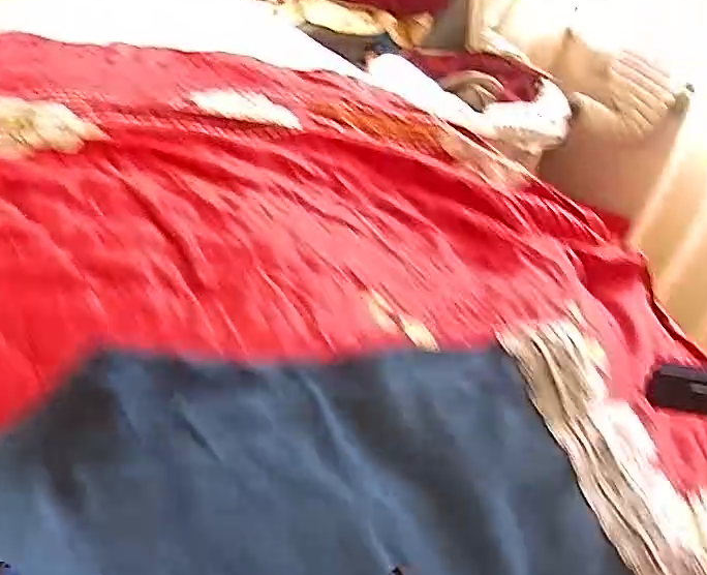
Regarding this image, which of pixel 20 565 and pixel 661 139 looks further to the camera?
pixel 661 139

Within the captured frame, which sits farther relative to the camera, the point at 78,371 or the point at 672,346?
the point at 672,346

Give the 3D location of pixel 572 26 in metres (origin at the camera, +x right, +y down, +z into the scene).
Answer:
(0.720, -0.838, 1.815)

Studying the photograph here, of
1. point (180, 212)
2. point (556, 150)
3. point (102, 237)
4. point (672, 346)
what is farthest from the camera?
point (556, 150)

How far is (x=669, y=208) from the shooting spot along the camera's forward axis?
1569 millimetres

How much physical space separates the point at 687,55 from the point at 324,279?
66.75 inches

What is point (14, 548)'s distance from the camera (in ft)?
0.54

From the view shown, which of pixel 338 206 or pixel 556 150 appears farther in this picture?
pixel 556 150

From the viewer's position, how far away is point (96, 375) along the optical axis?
21.2 centimetres

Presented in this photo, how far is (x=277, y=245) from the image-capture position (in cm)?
38.5

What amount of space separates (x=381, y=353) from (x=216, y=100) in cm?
35.9

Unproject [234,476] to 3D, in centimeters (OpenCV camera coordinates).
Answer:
(-4.3, 6.9, 22.3)

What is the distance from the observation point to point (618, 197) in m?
1.69

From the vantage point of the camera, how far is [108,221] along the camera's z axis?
33.8cm

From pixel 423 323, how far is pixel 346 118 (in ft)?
1.05

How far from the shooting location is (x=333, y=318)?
0.35 metres

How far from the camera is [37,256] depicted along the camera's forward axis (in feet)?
0.95

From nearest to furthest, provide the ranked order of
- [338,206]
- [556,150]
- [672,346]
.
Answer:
[338,206] → [672,346] → [556,150]

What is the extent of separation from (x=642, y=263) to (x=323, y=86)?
402 mm

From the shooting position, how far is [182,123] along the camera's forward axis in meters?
0.49

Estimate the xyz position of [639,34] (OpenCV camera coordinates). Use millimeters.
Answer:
(890, -786, 1680)

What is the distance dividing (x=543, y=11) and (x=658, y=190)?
0.65 m

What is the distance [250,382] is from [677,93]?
5.584 ft
